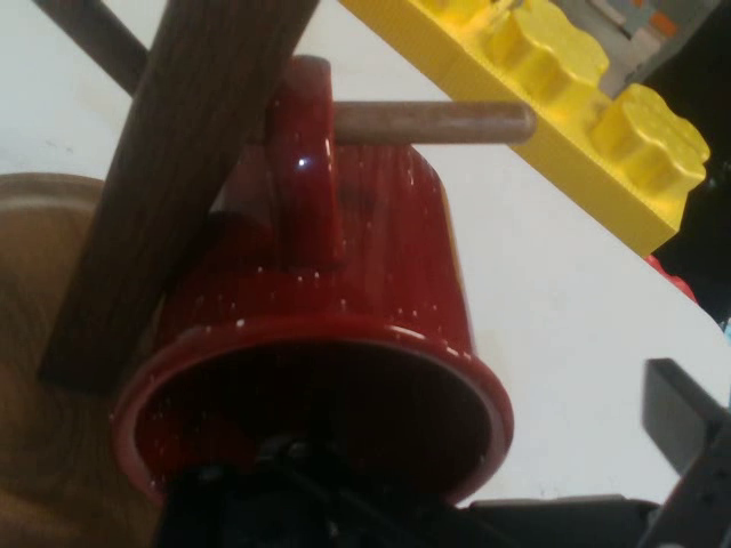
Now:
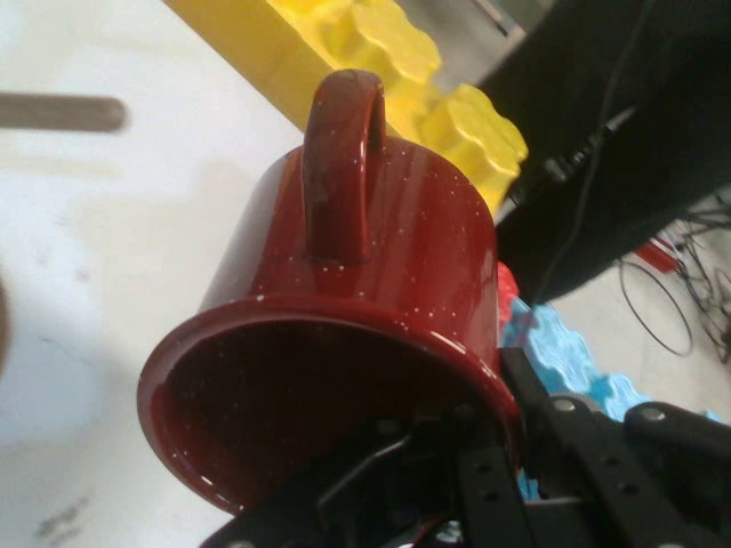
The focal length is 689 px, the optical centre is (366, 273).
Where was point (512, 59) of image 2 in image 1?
[683, 55]
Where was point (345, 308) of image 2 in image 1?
moved
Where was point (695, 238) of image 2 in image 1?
out of view
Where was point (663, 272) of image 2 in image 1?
out of view
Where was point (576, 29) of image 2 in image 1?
out of view
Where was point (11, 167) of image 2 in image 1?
hidden
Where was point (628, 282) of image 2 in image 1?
out of view
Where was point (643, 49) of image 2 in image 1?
out of view
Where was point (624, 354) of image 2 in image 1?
out of view
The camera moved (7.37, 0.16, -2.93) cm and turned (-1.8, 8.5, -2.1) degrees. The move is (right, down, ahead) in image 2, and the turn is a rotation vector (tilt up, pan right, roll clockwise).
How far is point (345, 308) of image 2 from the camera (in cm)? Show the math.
Match in image 1: it moved, so can't triangulate
Depth ~ 13.3 cm
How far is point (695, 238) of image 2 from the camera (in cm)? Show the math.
Match in image 1: out of view, so can't triangulate
Depth ~ 260.0 cm
